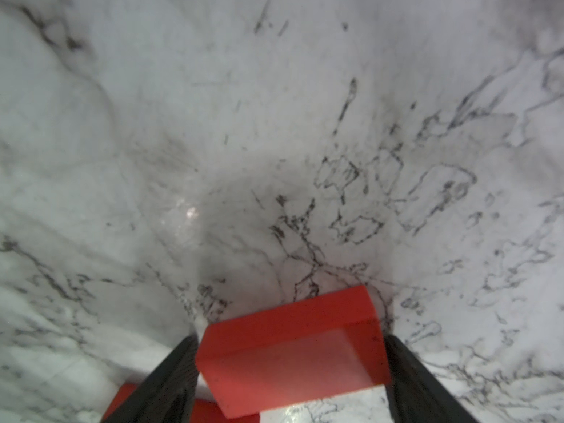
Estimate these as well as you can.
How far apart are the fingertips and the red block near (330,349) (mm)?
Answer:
27 mm
